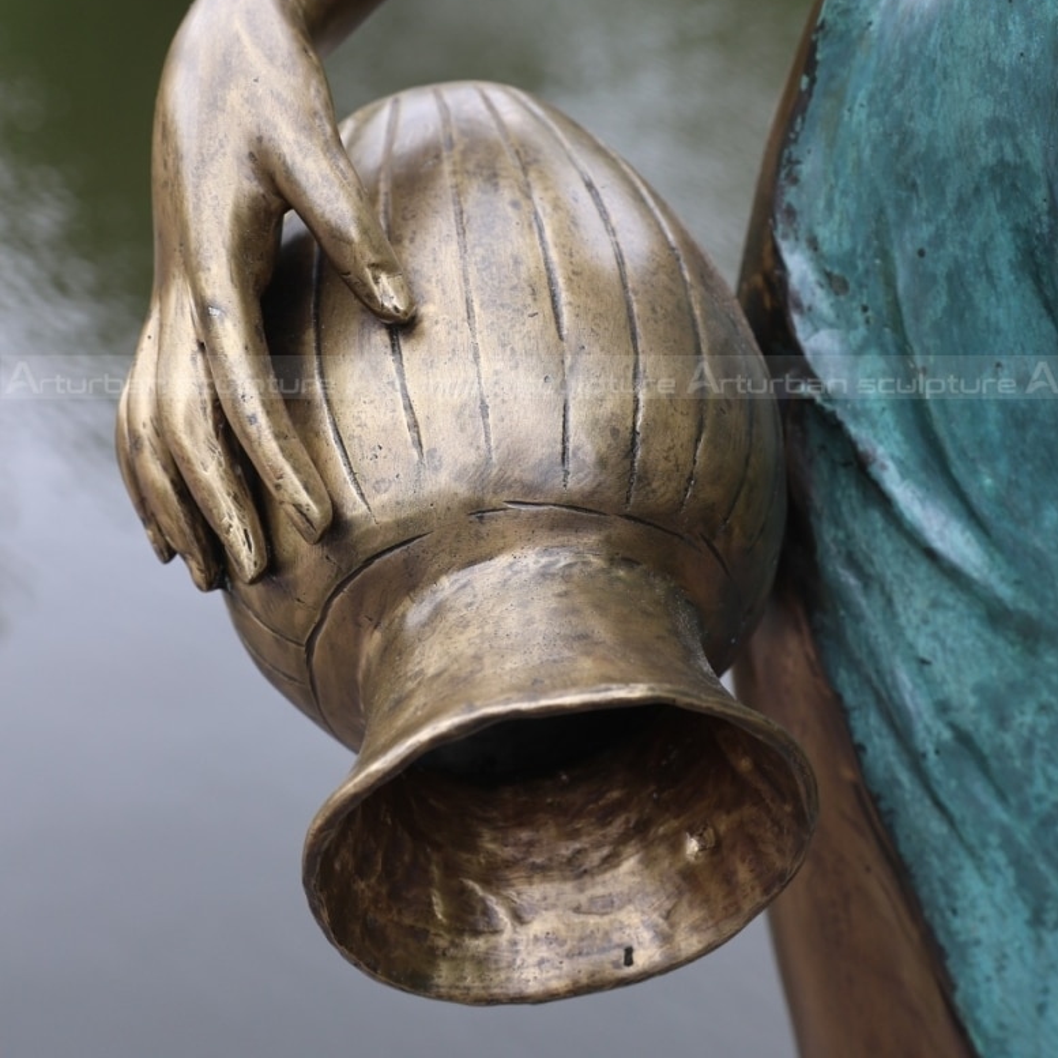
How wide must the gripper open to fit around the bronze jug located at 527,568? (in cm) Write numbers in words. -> Sixteen centimetres
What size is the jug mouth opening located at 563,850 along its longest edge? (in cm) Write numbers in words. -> Fifteen centimetres
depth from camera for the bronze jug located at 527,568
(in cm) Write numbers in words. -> Seventy-nine centimetres
